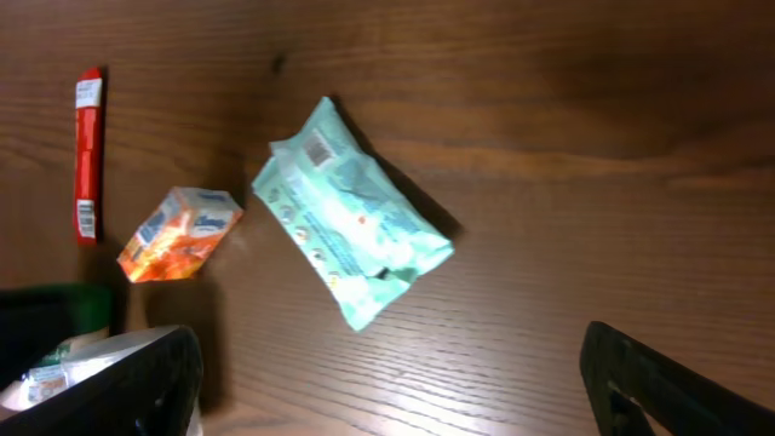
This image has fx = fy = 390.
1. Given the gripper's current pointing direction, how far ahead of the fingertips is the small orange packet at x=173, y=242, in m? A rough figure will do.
0.16 metres
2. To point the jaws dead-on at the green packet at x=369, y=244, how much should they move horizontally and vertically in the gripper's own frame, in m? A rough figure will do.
left by 0.01 metres, then down by 0.04 metres
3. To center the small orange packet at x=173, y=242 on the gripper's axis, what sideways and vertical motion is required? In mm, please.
left by 141 millimetres, then down by 53 millimetres
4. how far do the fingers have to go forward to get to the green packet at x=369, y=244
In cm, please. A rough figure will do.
14 centimetres
